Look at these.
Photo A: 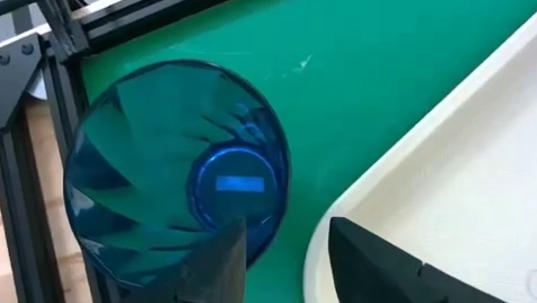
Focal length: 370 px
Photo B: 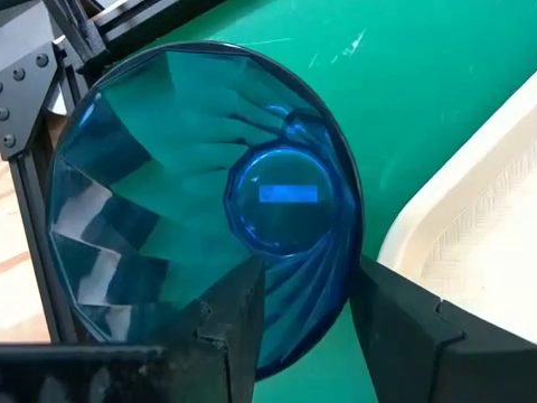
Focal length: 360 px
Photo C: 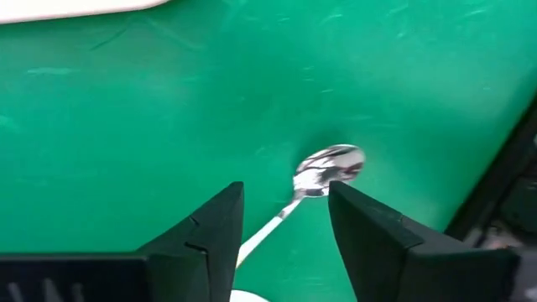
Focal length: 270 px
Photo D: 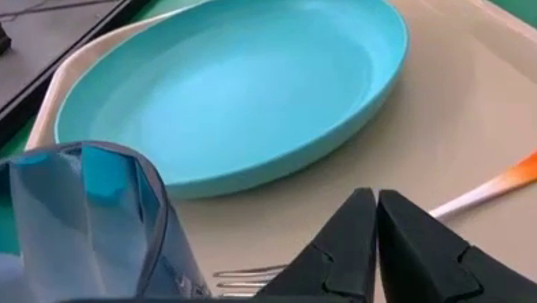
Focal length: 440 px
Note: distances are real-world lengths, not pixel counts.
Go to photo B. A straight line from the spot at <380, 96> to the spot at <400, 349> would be 15.2 centimeters long.
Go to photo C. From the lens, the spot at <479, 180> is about 18.2 centimeters away.
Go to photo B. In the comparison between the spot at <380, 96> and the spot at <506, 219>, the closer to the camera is the spot at <506, 219>.
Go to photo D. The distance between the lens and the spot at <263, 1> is 37.9 centimeters.
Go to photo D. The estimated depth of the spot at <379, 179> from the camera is 22.0 centimeters.
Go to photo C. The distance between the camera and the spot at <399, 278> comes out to 6.3 centimeters.
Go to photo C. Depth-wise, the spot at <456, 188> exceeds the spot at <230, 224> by 10.7 centimeters.
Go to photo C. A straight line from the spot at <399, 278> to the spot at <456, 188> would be 15.7 centimeters long.
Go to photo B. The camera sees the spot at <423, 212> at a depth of 15.2 centimeters.
